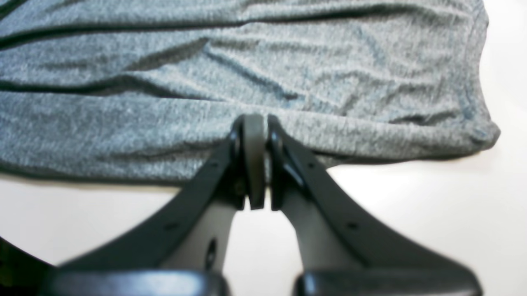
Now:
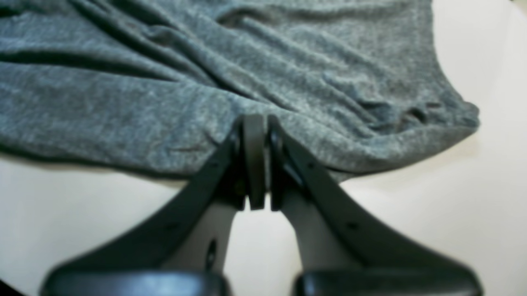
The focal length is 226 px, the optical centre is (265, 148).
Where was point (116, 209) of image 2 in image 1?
hidden
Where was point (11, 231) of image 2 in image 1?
[111, 215]
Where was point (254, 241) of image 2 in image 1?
hidden
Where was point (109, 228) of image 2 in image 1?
hidden
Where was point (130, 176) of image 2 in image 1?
hidden
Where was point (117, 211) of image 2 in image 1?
hidden
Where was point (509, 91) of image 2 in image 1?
out of view
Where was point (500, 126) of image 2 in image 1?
out of view
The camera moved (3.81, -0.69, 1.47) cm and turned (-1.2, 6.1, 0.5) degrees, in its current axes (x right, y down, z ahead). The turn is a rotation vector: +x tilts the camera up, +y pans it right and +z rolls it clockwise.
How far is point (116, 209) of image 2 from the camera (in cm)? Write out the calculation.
In image 1: hidden, so can't triangulate
Estimated depth ~ 17.5 cm
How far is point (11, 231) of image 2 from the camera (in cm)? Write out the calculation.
In image 1: (111, 215)
Lens distortion: too large to triangulate
Estimated depth ~ 16.6 cm
